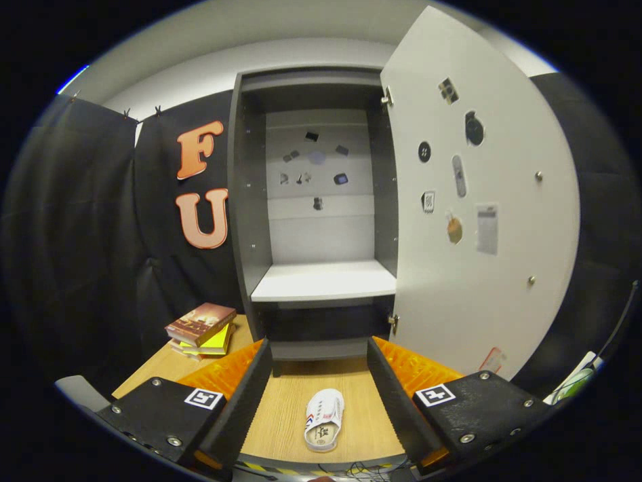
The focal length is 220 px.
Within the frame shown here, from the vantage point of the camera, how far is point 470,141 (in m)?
0.18

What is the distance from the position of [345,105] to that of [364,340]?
83.1 cm

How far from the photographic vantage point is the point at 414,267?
1.243ft

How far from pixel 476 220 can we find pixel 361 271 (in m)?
0.43

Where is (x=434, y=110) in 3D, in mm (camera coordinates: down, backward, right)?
(-222, -239, 164)

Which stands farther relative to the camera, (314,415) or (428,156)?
(314,415)

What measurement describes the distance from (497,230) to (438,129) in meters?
0.18

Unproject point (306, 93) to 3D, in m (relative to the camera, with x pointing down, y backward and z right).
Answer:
(-0.471, -0.485, -0.039)

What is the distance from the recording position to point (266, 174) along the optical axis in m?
0.69

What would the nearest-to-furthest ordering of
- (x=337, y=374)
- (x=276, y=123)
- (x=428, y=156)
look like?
(x=428, y=156) < (x=337, y=374) < (x=276, y=123)

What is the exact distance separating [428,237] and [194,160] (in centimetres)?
100.4

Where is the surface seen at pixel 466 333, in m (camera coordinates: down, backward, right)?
(0.131, -0.211, 0.183)

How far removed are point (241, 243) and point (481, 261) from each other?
412mm

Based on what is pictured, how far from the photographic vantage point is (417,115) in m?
0.29

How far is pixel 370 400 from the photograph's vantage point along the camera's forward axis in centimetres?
40.7

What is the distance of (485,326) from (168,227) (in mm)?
1174

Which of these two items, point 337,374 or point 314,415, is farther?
point 337,374

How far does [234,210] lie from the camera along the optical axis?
40.7 cm

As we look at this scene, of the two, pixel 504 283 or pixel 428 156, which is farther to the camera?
pixel 428 156

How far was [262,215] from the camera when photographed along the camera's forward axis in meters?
0.63

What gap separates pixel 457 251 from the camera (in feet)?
0.81

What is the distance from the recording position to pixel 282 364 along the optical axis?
0.58 m

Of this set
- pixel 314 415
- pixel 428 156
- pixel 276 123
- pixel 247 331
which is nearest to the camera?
pixel 428 156
